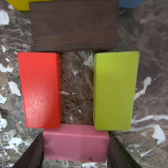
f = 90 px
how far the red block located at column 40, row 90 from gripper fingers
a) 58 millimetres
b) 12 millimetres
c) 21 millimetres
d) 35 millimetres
a
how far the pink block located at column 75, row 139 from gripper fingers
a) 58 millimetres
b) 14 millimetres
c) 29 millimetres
b
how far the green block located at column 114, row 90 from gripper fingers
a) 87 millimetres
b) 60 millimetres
b
